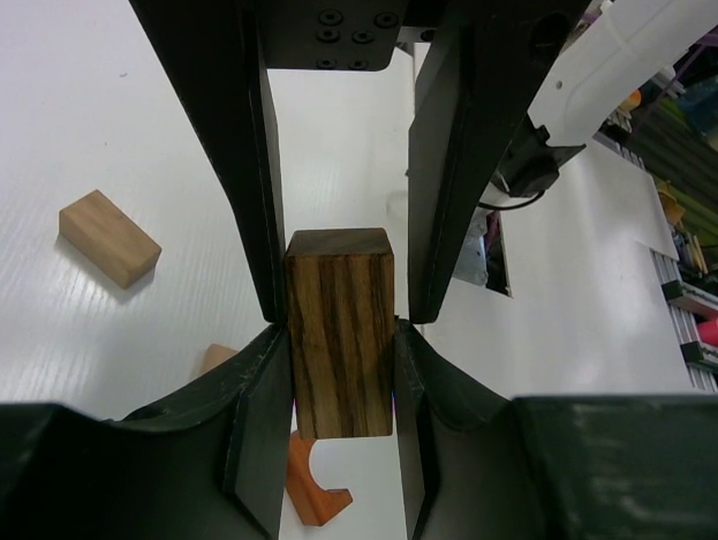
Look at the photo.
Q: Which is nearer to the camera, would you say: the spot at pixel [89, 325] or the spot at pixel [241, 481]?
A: The spot at pixel [241, 481]
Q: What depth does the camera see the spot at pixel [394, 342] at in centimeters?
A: 12.7 cm
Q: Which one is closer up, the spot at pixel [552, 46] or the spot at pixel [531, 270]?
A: The spot at pixel [552, 46]
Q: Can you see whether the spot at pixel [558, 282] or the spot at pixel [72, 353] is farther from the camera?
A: The spot at pixel [558, 282]
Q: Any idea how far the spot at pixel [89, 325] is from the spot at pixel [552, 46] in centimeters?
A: 31.2 cm
